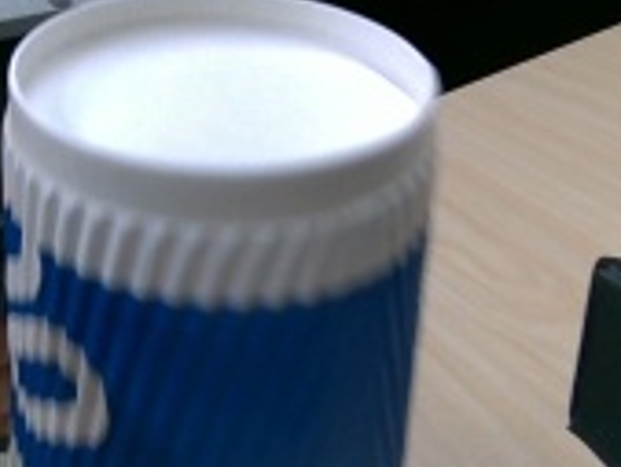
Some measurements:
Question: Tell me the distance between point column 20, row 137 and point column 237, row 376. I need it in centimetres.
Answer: Close to 4.3 cm.

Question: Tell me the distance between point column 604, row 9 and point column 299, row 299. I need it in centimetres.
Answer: Close to 132.6 cm.

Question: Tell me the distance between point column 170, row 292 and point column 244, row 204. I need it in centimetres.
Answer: Close to 1.4 cm.

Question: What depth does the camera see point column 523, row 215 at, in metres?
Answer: I'd say 0.424 m.

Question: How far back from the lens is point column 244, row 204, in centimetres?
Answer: It's roughly 9.7 cm from the lens.

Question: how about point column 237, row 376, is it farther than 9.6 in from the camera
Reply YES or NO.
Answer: NO

